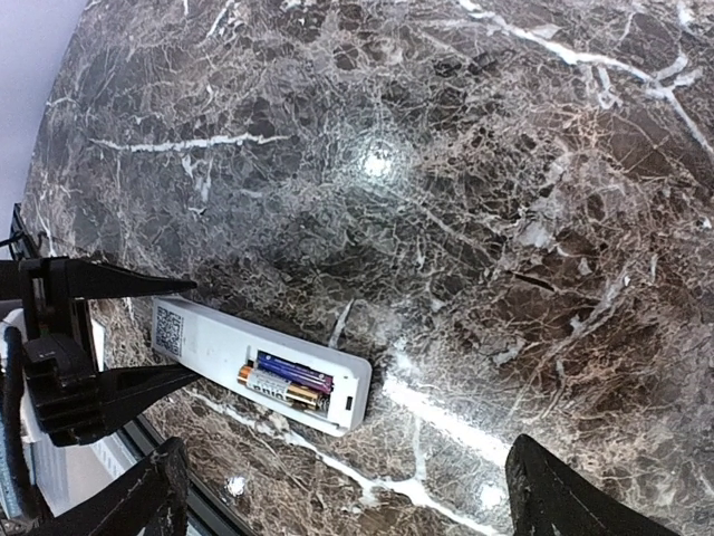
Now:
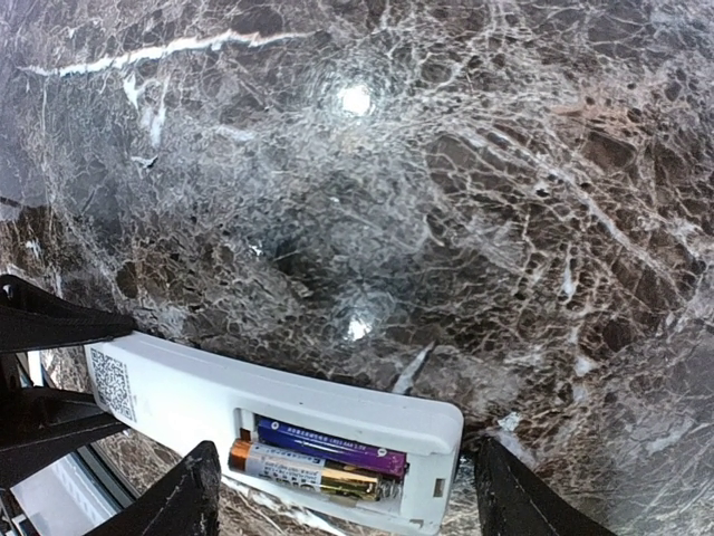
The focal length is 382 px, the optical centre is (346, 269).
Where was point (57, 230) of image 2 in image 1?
[130, 258]
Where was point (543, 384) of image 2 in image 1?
[415, 318]
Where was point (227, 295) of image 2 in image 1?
[246, 286]
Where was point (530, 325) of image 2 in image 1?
[402, 283]
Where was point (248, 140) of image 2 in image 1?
[258, 197]
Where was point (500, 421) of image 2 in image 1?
[394, 344]
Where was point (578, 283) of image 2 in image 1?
[425, 256]
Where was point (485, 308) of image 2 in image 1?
[377, 276]
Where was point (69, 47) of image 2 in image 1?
[138, 131]
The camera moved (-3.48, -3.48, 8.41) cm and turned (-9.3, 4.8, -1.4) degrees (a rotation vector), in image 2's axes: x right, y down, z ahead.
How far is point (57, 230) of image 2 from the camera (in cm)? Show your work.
Match in image 1: (130, 258)
Lens distortion: too large to triangulate
Estimated depth ≈ 17.2 cm
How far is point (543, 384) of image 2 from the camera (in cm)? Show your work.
Match in image 1: (415, 318)
Lens distortion: too large to triangulate
Estimated depth ≈ 8.7 cm
